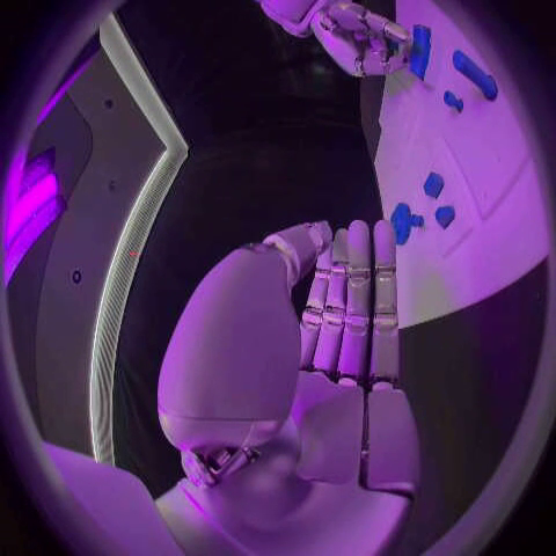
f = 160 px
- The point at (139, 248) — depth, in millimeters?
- approximately 1294 millimeters
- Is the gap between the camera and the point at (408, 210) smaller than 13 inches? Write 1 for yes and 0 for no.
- 1
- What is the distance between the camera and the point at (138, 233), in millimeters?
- approximately 1277 millimeters
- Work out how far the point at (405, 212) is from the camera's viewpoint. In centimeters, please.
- approximately 21.2 centimeters
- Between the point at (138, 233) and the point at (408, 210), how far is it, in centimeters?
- approximately 206.3 centimeters
